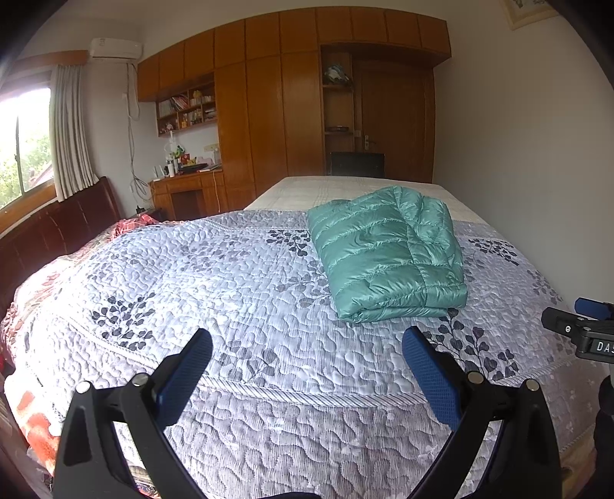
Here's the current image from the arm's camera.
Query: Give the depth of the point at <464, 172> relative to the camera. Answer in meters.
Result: 1.72m.
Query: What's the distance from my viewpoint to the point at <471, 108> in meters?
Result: 1.32m.
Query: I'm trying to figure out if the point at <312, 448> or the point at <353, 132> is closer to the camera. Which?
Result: The point at <312, 448>.
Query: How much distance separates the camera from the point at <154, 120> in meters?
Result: 2.31m.
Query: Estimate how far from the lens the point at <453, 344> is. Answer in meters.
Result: 0.30m.
